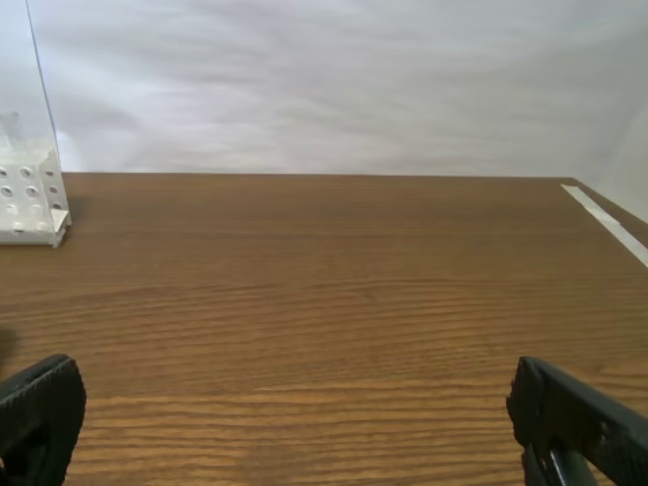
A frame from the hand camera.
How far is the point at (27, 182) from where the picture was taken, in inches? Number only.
15.1

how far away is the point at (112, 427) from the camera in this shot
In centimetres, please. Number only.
26.6

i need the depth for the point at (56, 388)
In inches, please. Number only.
3.2

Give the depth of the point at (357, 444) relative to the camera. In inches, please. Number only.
10.9

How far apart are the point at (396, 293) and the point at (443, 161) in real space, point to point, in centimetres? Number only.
32.4

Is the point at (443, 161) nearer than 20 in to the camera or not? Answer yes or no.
no

